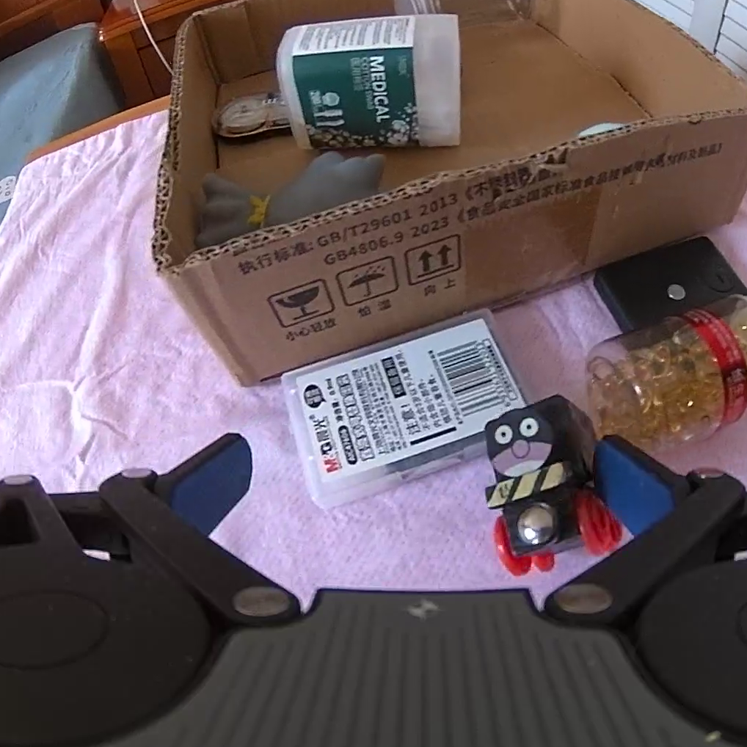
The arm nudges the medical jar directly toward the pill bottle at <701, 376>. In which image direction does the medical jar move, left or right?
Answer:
right
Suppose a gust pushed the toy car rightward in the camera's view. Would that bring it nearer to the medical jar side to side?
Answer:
no
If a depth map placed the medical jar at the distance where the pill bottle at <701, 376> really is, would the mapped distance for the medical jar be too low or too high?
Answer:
too low
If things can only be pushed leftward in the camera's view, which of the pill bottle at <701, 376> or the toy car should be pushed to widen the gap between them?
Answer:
the toy car
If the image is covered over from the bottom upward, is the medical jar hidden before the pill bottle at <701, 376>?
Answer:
no
